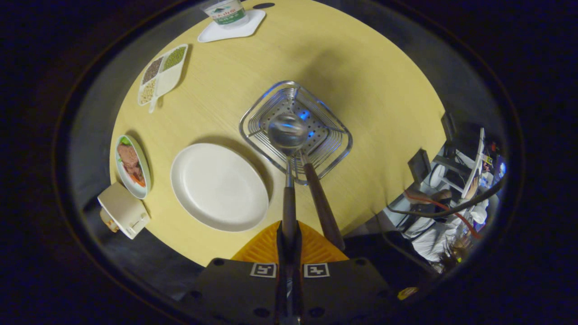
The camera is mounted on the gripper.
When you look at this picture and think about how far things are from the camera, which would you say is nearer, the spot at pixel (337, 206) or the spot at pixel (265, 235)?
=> spot at pixel (265, 235)
